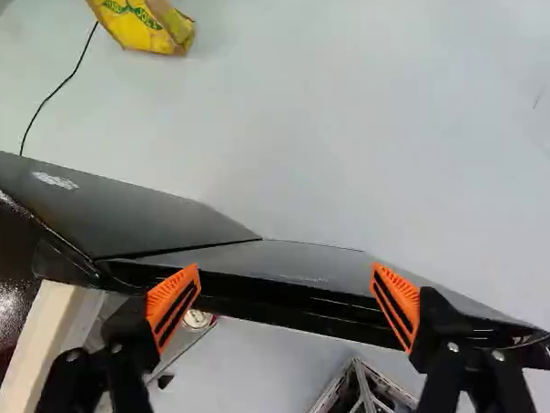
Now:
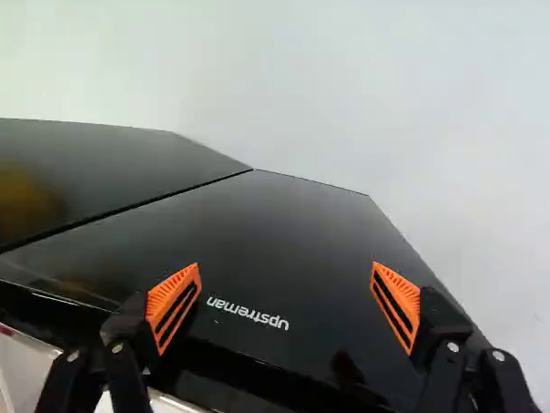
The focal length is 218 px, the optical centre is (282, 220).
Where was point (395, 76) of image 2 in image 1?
[378, 182]
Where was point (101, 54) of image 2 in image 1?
[157, 140]
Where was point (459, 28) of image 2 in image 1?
[422, 156]
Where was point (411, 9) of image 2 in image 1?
[387, 142]
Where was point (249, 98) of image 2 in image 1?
[267, 185]
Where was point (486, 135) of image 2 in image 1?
[453, 230]
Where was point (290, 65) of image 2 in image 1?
[301, 166]
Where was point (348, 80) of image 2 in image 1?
[343, 181]
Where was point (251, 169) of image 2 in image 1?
[260, 238]
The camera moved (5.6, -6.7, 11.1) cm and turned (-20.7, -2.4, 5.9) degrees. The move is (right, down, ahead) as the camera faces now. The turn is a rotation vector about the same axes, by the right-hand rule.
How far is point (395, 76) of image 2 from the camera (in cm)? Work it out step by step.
Match in image 1: (378, 182)
Lens distortion: small
Corrected for the turn = (378, 182) rotated by (20.7, 2.4, -5.9) degrees = (396, 76)
Parallax in x = 396 - 395 = 1 px, too small to triangulate
Depth by eye ≈ 71.1 cm
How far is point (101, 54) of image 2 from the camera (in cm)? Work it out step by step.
Match in image 1: (157, 140)
Lens distortion: too large to triangulate
Depth by eye ≈ 86.7 cm
